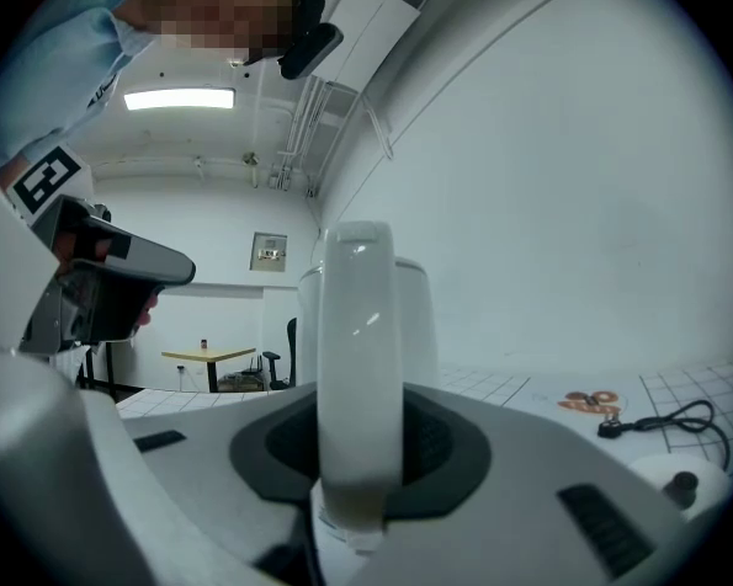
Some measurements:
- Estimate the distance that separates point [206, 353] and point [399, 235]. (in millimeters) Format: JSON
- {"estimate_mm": 1438}
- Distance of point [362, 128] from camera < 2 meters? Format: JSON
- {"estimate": true}
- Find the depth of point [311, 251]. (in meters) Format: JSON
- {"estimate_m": 1.957}
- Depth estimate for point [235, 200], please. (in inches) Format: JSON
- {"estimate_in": 65.7}
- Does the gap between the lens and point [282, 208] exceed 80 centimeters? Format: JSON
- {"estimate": true}
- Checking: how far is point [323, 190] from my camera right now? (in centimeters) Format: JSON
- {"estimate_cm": 188.0}
